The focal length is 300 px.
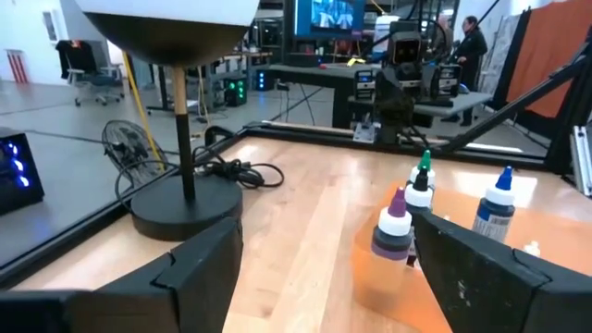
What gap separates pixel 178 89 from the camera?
35.6 cm

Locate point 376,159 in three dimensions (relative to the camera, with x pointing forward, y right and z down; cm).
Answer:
(66.5, 17.2, -2.2)

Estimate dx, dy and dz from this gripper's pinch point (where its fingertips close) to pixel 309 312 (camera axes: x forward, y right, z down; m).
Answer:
(0.169, 0.000, 0.114)

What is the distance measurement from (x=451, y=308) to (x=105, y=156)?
3014 millimetres

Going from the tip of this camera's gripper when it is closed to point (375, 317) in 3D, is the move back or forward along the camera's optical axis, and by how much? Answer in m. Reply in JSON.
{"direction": "forward", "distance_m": 0.167}

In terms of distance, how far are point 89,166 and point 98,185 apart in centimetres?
41.2

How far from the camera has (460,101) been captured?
1063 mm

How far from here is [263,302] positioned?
0.29 meters

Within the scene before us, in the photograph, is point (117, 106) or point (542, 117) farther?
point (117, 106)

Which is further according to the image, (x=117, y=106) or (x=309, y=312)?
(x=117, y=106)

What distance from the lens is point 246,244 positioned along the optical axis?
0.37 metres

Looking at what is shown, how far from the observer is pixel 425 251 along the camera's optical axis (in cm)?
9.6

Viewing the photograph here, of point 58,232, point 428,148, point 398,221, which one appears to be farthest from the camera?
point 428,148

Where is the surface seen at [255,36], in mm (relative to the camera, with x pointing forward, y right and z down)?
(4212, -604, -1875)

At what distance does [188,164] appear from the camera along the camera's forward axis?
389 millimetres

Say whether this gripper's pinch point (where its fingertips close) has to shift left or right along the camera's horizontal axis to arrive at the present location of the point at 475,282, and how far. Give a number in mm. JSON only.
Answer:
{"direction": "right", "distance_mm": 34}

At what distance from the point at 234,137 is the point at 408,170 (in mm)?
407

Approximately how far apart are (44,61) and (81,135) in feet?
8.02

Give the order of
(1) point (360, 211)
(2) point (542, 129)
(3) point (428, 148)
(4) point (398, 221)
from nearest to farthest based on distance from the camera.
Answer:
(4) point (398, 221), (1) point (360, 211), (3) point (428, 148), (2) point (542, 129)

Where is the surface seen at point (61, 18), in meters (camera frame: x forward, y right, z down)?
(4.078, -3.262, -2.083)

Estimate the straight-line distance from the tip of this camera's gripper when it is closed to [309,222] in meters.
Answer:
0.32

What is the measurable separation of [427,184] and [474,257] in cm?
24.9

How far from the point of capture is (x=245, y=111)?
12.503ft

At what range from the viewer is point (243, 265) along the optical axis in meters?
0.33

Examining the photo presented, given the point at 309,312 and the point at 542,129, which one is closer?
the point at 309,312

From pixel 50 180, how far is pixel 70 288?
2.41 m

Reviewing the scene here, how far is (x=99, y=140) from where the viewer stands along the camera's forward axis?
2.86 metres
